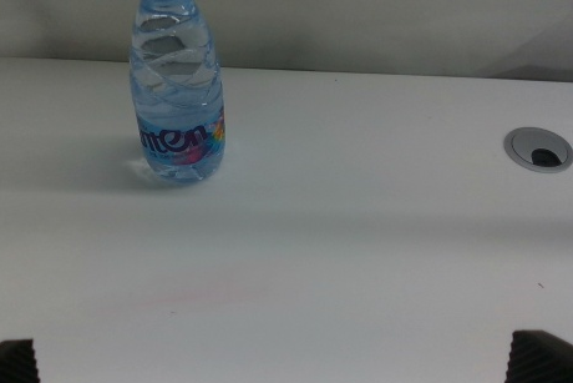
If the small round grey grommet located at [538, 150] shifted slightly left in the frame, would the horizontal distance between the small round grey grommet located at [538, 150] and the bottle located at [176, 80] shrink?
Yes.
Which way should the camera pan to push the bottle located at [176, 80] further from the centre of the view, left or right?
Right.
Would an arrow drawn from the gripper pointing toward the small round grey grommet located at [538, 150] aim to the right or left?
Right.
